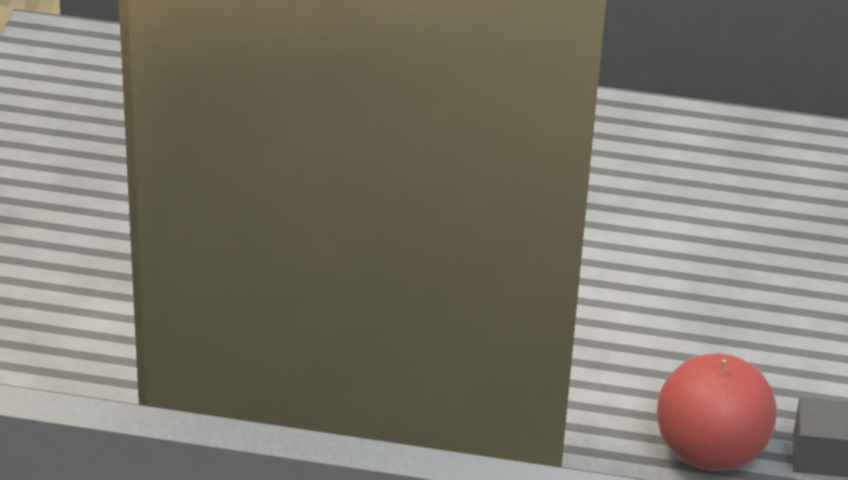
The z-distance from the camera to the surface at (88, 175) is 2.1 meters.
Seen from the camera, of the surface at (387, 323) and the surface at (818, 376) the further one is the surface at (818, 376).
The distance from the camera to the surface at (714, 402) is 1.8 meters.
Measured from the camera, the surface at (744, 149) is 2.1 meters away.
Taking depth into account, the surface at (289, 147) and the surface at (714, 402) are 0.5 meters apart.
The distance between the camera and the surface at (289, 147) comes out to 1.4 meters.
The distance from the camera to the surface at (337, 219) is 1.4 meters.
